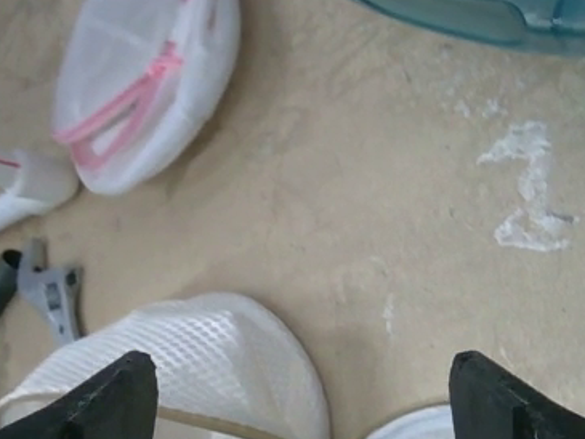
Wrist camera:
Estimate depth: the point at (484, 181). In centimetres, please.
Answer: 31.7
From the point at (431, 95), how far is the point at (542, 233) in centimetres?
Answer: 9.0
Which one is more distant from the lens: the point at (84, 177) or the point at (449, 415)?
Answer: point at (84, 177)
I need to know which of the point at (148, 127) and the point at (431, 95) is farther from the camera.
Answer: point at (148, 127)
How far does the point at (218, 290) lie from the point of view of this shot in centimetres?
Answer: 42.0
